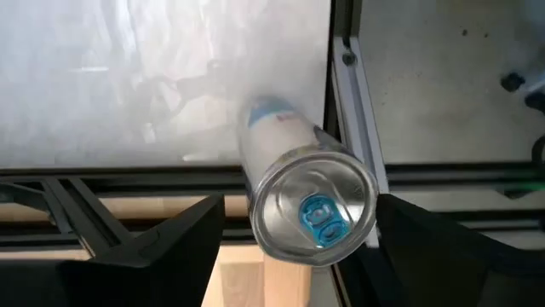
the blue label near (311, 205) left-right offset relative to the gripper (cm; use signs: + is right): 0.6
the blue label near (311, 205) ahead of fingertips along the gripper's pointing direction (cm): 1.1
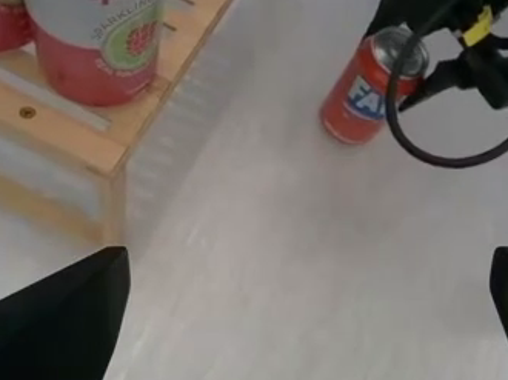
the orange-red can near (356, 106) left-right offset relative to the gripper (cm; use signs: + is right): 7.8
the orange-red can near (356, 106) ahead of fingertips along the gripper's pointing direction (cm): 36.5
